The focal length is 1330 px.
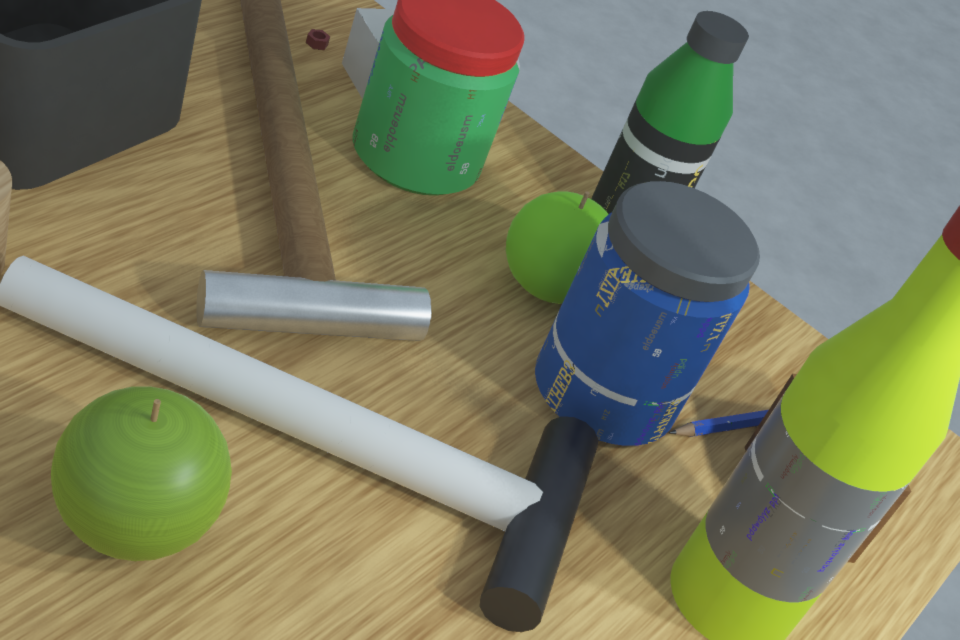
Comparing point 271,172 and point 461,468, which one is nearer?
point 461,468

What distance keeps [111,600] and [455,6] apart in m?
0.375

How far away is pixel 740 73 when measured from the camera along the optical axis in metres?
2.417

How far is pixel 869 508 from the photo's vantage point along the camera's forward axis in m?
0.525

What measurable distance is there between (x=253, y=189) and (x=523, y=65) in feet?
5.044

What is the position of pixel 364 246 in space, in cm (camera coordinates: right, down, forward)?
(-6.2, -3.9, 71.5)

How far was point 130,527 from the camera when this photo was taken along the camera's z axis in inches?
19.46

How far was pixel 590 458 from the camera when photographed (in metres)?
0.620

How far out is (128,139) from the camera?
709 millimetres

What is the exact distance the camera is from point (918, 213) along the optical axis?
7.361 feet

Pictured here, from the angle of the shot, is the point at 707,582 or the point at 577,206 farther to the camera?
the point at 577,206

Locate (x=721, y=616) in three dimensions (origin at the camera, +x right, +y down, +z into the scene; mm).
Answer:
(105, 129, 579)

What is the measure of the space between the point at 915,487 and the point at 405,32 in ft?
1.187

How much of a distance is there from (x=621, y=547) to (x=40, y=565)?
10.02 inches

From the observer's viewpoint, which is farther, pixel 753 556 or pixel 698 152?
pixel 698 152

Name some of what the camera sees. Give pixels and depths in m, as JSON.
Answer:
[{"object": "nut", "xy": [317, 39], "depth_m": 0.836}, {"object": "bottle", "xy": [677, 112], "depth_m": 0.713}]

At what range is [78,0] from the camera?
75.7 cm

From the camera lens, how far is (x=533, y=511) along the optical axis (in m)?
0.579
